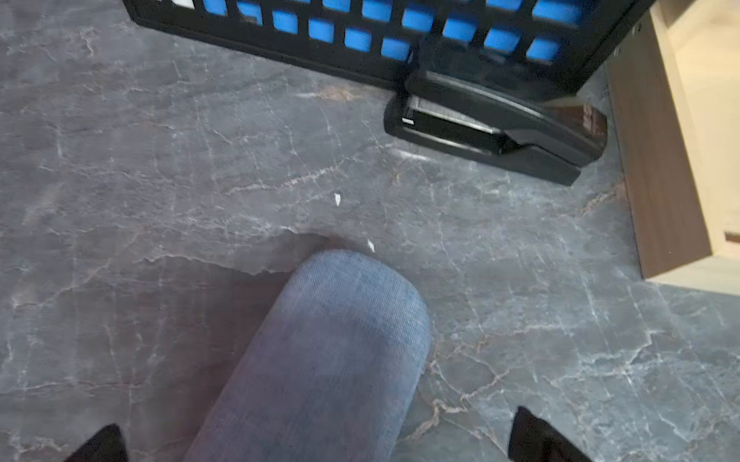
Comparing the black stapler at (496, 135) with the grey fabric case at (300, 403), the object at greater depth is the black stapler.
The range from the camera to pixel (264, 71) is 22.9 cm.
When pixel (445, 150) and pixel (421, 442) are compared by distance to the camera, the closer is pixel (421, 442).
